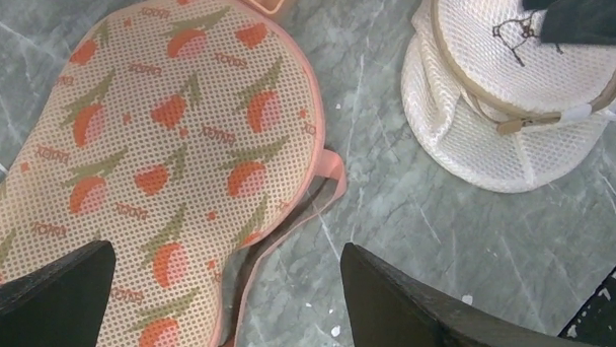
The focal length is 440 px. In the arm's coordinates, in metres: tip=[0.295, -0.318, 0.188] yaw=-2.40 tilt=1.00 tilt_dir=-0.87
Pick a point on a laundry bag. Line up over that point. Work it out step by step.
Laundry bag: at (512, 97)
Where the gripper would land: (222, 249)
Offset right in the image: about 0.203 m
Offset up in the image: about 0.108 m
Image right, in the arm's axes = (cos(yaw), sin(yaw)) = (cos(-2.40), sin(-2.40)) = (-0.737, -0.675)
Image up, in the arm's axes = (-sin(yaw), cos(yaw)) = (0.675, -0.737)
Move = offset right * image right + offset up * image up = 0.203 * (-0.737, -0.675) + 0.108 * (0.675, -0.737) = (-0.077, -0.217) m
Target = tip + move = (0.295, -0.318) + (-0.077, -0.217) = (0.218, -0.535) m
Length of the move = sqrt((-0.077)^2 + (-0.217)^2) = 0.230 m
Already lined up (within 0.02 m)? 0.230 >= 0.02, so no
